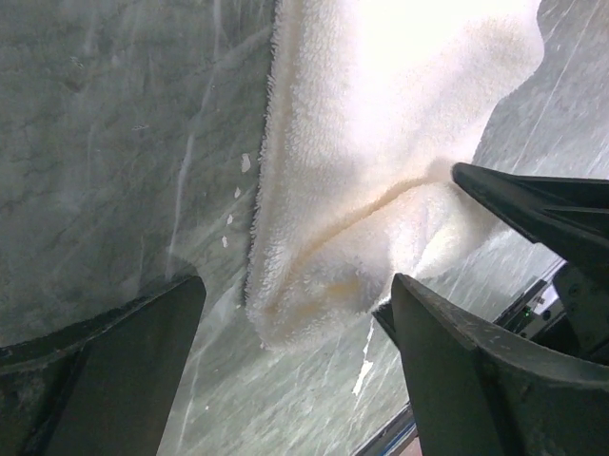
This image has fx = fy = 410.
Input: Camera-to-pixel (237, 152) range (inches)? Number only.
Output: 5.4
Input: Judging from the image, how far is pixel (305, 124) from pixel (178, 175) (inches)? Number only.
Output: 1.7
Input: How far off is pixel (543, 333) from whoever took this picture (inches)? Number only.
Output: 8.4
